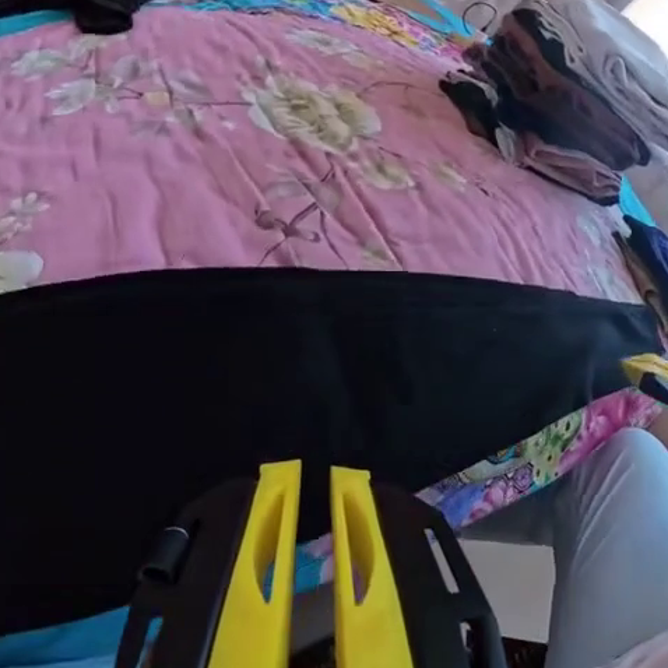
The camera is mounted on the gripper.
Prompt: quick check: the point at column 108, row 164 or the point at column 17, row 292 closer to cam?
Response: point at column 17, row 292

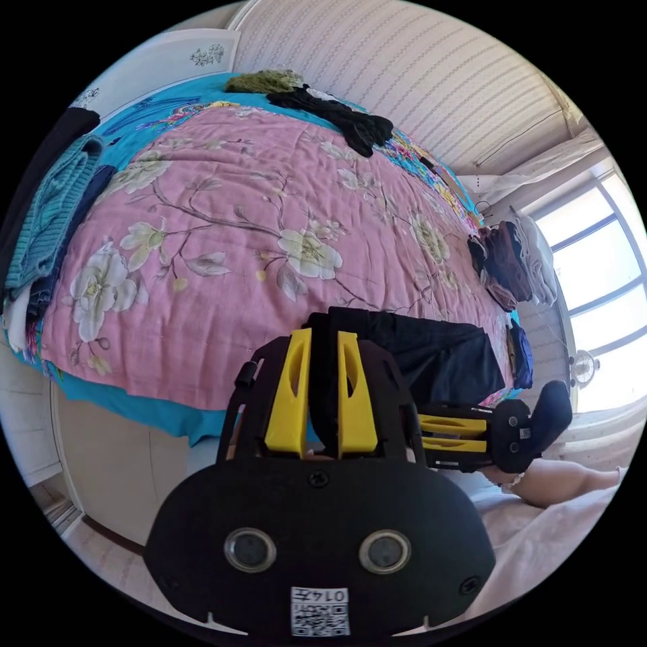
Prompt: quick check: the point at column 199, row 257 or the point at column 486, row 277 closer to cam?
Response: point at column 199, row 257

